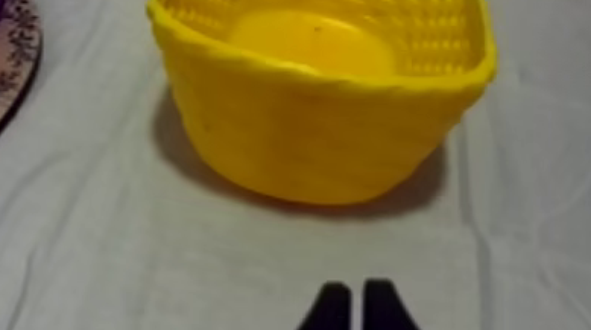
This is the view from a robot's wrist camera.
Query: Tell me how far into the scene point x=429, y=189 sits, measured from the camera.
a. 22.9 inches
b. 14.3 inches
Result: b. 14.3 inches
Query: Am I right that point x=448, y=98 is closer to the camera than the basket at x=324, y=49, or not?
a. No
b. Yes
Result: b. Yes
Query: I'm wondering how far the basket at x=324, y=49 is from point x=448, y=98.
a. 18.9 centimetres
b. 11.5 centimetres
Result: a. 18.9 centimetres
